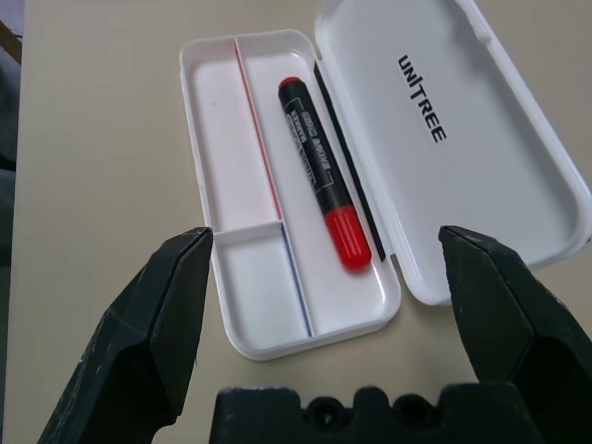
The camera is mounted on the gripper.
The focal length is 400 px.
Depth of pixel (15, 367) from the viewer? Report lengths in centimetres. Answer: 17.8
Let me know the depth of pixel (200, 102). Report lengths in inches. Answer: 9.6
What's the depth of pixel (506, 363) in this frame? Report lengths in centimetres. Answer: 8.5
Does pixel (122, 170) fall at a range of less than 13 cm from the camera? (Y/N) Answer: N
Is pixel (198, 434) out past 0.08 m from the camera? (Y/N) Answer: Y
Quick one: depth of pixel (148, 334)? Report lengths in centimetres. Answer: 7.5
